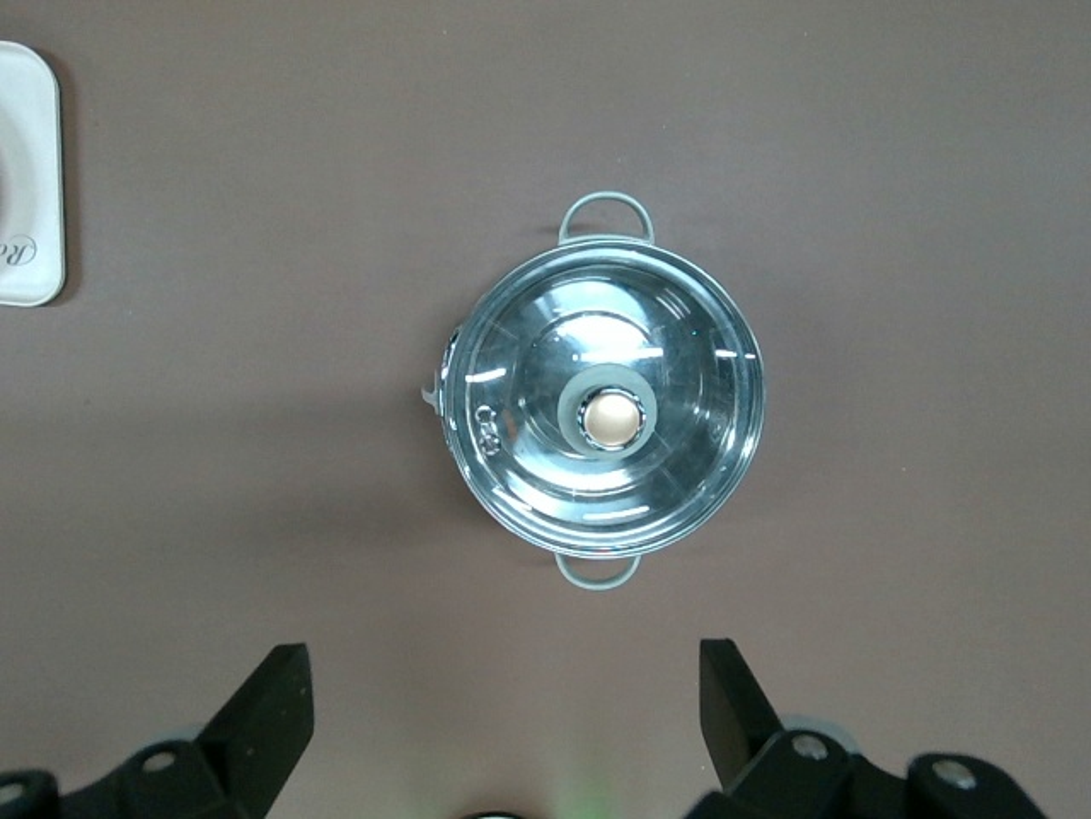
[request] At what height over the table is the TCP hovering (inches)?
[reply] The tips are 18.2 in up.
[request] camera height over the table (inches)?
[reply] It's 24.2 in up.
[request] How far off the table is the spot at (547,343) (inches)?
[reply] Its height is 1.2 in.
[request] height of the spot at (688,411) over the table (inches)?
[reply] Its height is 2.9 in.
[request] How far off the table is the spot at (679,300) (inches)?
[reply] Its height is 3.1 in.
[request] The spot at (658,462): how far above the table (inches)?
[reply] Its height is 3.1 in.
